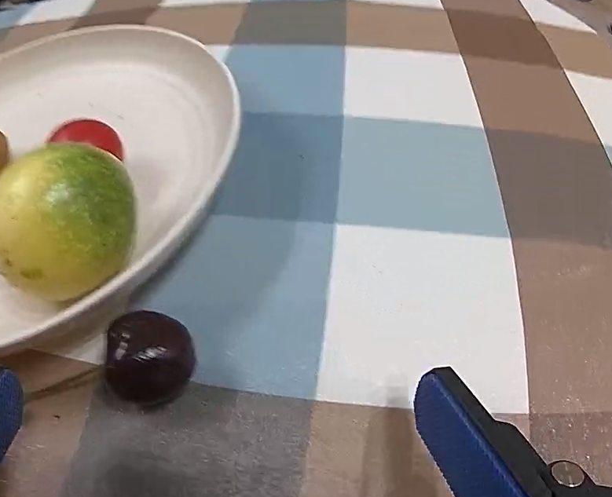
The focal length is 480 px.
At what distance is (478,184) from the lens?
185mm

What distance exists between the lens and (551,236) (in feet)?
0.552

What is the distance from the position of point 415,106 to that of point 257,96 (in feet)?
0.248

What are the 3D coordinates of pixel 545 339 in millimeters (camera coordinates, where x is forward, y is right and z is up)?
(143, 80, -29)

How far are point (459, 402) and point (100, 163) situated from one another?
0.116 metres

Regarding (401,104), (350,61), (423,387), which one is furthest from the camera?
(350,61)

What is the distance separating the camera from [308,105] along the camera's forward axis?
0.218 meters

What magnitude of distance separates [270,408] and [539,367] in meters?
0.085

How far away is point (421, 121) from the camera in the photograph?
0.209 meters

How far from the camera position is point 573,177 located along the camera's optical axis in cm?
18.7

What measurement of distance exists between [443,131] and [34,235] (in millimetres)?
169

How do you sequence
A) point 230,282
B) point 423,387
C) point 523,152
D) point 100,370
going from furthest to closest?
point 523,152
point 230,282
point 100,370
point 423,387

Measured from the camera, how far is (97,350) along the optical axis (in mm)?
143

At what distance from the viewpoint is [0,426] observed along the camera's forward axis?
0.284ft

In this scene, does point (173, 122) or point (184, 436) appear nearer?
point (184, 436)

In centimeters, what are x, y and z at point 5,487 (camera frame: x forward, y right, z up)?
(11.1, -8.7, -7.4)

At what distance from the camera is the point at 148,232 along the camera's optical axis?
0.549 ft

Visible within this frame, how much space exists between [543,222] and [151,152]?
16.3 centimetres

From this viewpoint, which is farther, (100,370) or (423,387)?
(100,370)

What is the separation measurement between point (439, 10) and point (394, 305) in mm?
223

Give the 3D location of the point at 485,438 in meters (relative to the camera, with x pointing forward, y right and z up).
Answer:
(0.084, 0.036, -0.036)

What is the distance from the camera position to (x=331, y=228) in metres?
0.173
